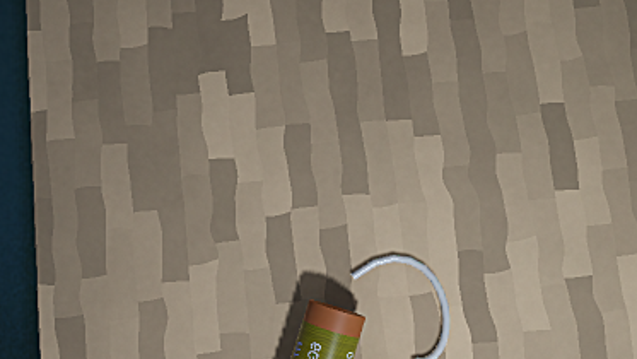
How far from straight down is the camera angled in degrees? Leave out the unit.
12
